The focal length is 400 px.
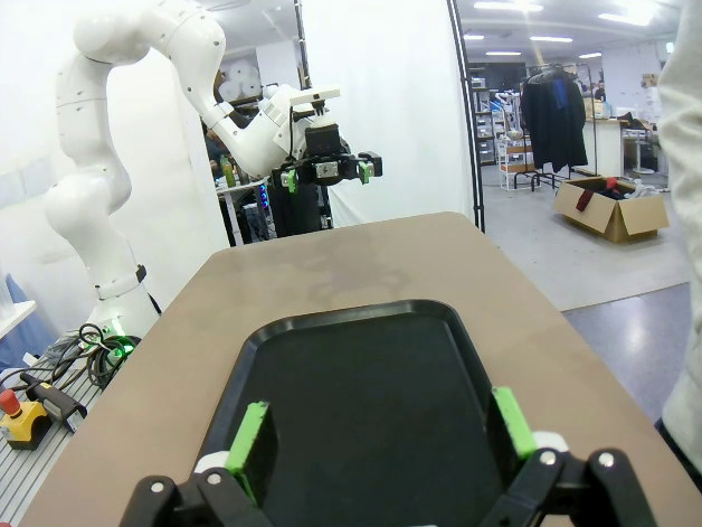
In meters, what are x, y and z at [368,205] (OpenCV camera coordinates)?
(0.104, -0.349, 2.382)

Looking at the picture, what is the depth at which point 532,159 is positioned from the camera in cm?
438.1

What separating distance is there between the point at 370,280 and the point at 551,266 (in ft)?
7.540

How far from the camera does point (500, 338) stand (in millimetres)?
429

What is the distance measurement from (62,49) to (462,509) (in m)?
2.214

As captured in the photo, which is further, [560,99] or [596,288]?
[560,99]

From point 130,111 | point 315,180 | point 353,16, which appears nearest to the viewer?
point 315,180

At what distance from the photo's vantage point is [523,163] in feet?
14.517

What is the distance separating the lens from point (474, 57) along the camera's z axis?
5.380m

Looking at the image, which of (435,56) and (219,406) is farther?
(435,56)

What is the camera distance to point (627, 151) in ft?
14.751

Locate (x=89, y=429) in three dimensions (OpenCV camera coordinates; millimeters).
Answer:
(-307, 192, 371)

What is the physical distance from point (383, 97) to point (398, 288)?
1871mm

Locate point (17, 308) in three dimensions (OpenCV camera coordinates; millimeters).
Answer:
(-919, 115, 824)

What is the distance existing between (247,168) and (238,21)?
4.183 metres

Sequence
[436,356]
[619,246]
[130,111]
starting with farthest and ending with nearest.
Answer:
1. [619,246]
2. [130,111]
3. [436,356]

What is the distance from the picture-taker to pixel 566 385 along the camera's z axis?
334mm

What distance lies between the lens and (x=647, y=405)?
3.919 feet

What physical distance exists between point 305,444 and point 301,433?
0.015m

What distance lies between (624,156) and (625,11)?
2.247 metres

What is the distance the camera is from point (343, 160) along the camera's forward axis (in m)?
0.539

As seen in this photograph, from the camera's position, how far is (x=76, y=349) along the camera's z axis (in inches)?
27.64

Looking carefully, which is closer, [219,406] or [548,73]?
[219,406]
